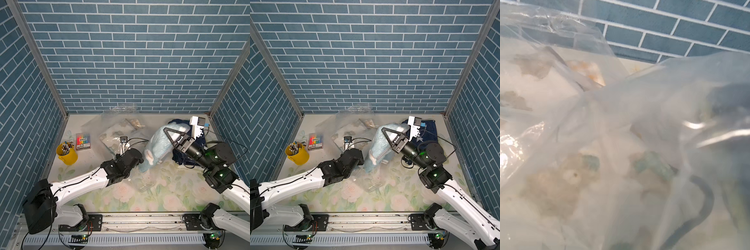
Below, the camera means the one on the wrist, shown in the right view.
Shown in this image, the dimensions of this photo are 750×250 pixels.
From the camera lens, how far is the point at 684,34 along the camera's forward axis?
53.1 cm

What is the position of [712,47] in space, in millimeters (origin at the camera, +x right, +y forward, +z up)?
(198, 571, 166)

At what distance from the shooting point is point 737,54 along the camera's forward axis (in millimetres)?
509

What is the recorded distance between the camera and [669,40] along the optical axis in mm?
534

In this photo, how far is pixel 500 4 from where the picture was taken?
40.1 cm

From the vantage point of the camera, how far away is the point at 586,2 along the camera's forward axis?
1.447 ft

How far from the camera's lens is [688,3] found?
0.485m

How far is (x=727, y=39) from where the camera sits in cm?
56.4

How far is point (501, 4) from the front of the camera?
0.404 meters

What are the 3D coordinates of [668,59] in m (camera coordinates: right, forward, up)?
(0.100, 0.568, 0.145)

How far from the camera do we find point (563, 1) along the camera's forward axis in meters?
0.431

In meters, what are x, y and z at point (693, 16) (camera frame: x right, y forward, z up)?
(0.136, 0.506, 0.208)
